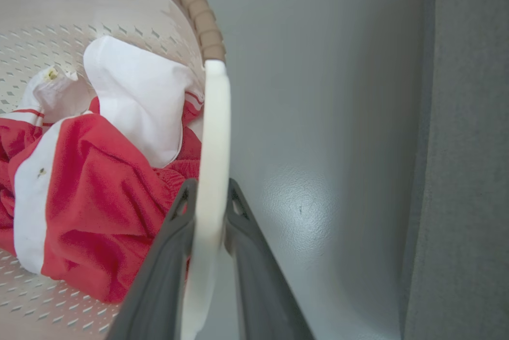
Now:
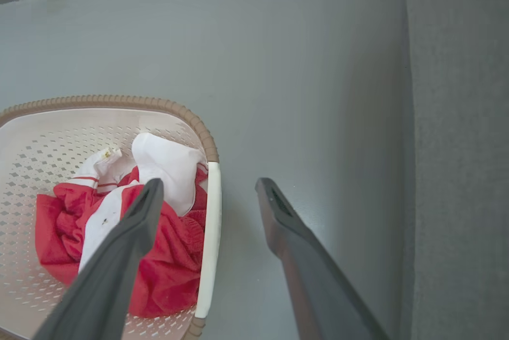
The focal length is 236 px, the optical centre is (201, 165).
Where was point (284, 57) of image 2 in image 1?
out of view
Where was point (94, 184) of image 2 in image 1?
[36, 120]
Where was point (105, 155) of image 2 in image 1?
[49, 76]
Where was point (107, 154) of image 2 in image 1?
[52, 75]
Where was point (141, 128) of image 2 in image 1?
[97, 28]
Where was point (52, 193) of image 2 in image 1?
out of view
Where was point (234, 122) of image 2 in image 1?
[241, 34]
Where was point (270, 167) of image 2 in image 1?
[290, 99]
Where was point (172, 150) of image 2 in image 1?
[145, 66]
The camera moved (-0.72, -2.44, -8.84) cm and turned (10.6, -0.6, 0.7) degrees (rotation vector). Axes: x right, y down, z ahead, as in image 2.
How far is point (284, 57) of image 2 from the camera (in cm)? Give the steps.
Match in image 1: out of view, so can't triangulate
Estimated depth ≈ 34.3 cm
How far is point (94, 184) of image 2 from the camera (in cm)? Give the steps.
Match in image 1: (36, 120)
Lens distortion: small
With the camera's turn undone = (36, 120) rotated by (-10.6, 0.6, -0.7) degrees = (42, 166)
Parallax in x = 42 - 94 = -52 px
Pixels from centre = 42 - 201 = -159 px
Depth = (focal length * move right - pixels from centre * move ahead) / parallax = (236 * (-0.72) - (-159) * (-8.84)) / (-52) = (-169.92 - 1405.56) / (-52) = -1575.48 / (-52) = 30.3 cm
